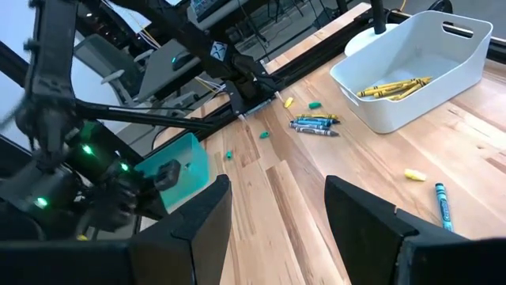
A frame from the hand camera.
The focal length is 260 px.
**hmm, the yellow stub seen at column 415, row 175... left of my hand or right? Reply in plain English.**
From the hand's current position, the yellow stub seen at column 415, row 175 is to the right.

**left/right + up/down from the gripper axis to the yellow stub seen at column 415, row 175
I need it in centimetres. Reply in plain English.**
The alignment correction needed for the yellow stub seen at column 415, row 175 in gripper coordinates is 19.7 cm right and 10.3 cm down.

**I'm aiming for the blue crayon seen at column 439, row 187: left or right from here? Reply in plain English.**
The blue crayon seen at column 439, row 187 is positioned to the gripper's right.

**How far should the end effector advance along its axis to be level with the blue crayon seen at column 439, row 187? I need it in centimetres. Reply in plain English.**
The gripper's remaining advance to be level with the blue crayon seen at column 439, row 187 is 17.7 cm.

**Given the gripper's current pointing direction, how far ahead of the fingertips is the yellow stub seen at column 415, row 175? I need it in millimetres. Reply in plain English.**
The approach-axis offset between the TCP and the yellow stub seen at column 415, row 175 is 204 mm.

